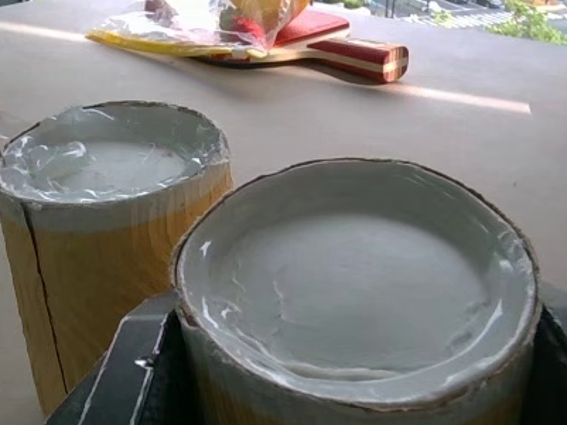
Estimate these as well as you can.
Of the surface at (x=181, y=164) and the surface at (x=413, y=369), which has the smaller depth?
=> The surface at (x=413, y=369).
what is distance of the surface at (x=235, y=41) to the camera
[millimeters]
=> 471mm.
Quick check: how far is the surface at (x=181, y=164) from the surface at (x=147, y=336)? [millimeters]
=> 59mm.
